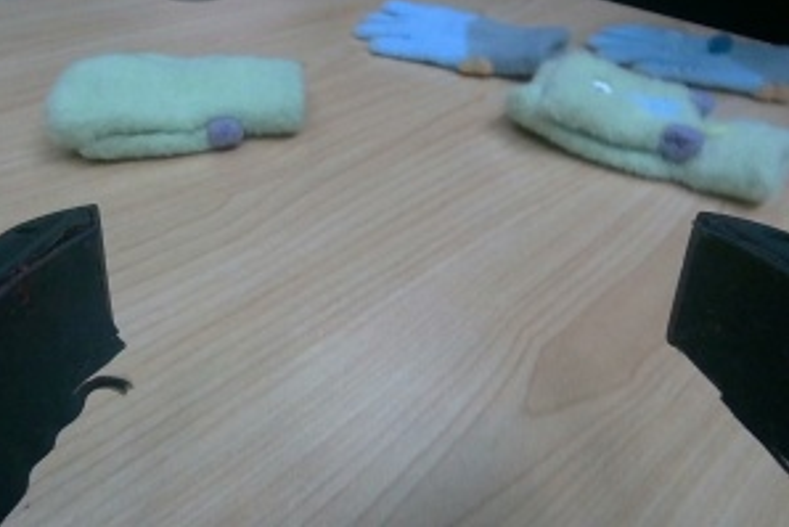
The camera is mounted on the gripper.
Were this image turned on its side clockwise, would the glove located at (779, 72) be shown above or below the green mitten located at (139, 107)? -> below
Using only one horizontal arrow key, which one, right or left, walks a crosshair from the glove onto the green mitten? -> left
